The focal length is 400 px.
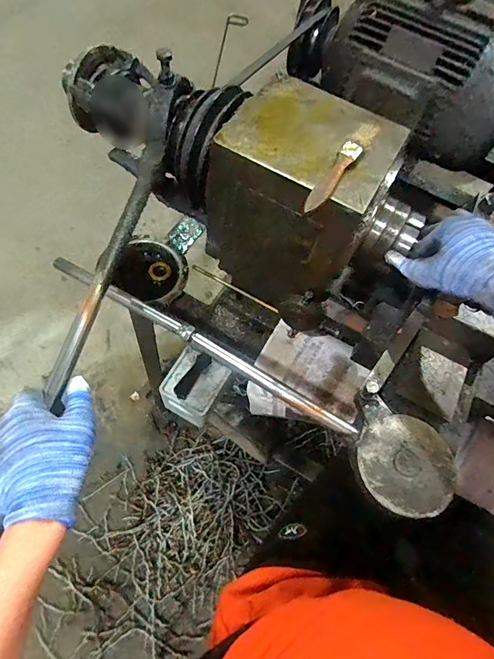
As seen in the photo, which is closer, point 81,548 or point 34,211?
point 81,548

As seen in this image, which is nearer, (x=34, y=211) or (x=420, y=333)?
(x=420, y=333)

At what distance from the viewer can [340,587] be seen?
1.503 feet

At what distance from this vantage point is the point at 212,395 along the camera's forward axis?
2.138 ft

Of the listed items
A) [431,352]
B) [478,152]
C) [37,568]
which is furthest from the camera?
[478,152]

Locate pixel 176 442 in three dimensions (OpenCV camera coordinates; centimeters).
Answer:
(-22.0, 35.3, 123.8)

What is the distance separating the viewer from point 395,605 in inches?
15.03

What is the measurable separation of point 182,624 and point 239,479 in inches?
15.04

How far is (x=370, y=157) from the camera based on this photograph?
414 mm

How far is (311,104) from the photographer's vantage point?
1.455 feet

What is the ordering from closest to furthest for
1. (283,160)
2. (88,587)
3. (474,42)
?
1. (283,160)
2. (474,42)
3. (88,587)

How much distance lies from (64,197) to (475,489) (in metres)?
1.735

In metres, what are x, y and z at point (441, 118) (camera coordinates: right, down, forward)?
(0.305, -0.330, 0.621)

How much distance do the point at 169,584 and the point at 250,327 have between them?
833mm

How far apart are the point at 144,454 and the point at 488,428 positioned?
3.135 feet

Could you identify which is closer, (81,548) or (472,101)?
(472,101)

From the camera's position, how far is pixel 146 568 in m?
1.076

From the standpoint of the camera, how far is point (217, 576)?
1.079 metres

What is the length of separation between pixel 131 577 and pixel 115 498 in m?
0.208

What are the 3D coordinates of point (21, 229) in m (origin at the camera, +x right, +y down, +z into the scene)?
(-0.912, -0.402, 1.604)

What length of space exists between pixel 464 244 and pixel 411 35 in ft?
1.366

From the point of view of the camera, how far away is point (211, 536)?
1.098 m

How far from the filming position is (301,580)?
47.1cm
